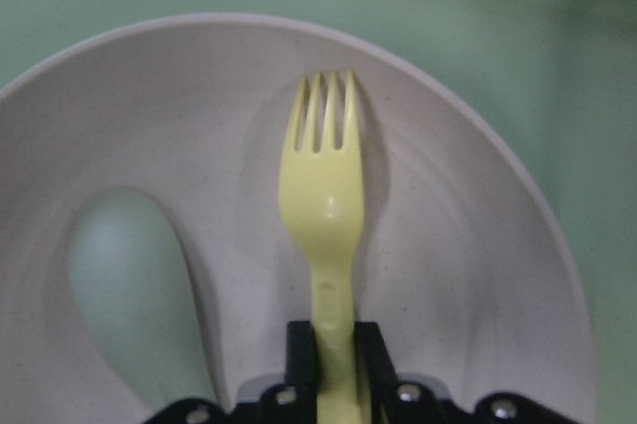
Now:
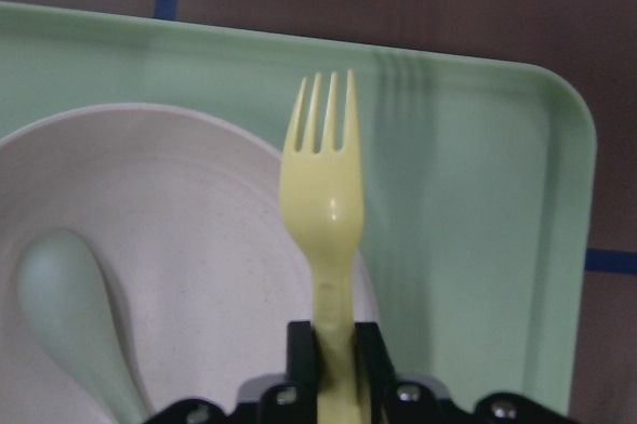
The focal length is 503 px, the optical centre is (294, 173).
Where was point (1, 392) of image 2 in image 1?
[32, 400]
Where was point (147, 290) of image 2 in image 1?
[240, 281]
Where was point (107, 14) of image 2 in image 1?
out of view
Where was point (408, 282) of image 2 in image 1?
[599, 303]
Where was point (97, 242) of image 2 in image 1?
[176, 211]
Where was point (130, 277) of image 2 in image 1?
[217, 262]
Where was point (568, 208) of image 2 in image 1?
out of view
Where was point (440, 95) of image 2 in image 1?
out of view
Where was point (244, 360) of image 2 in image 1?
hidden
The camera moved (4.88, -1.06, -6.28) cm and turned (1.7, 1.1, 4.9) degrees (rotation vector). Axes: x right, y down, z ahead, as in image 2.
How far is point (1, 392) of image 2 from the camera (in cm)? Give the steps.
In image 1: (32, 400)
Lens distortion: small
Corrected for the turn = (32, 400) rotated by (-1.7, -1.1, -4.9) degrees = (37, 443)
Shift in y = 443 - 392 = 51 px
Pixels from centre = 443 - 173 = 270 px
Depth = (focal length * move down - pixels from centre * move ahead) / shift = (503 * (-1.06) - 270 * (-6.28)) / 51 = (-533.18 - (-1695.6)) / 51 = 1162.42 / 51 = 22.8 cm
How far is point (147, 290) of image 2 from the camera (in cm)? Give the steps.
In image 1: (240, 281)
Lens distortion: small
Corrected for the turn = (240, 281) rotated by (-1.7, -1.1, -4.9) degrees = (240, 302)
Shift in x = 240 - 147 = 93 px
Pixels from centre = 240 - 294 = -54 px
Depth = (focal length * move right - pixels from centre * move ahead) / shift = (503 * 4.88 - (-54) * (-6.28)) / 93 = (2454.64 - 339.12) / 93 = 2115.52 / 93 = 22.7 cm
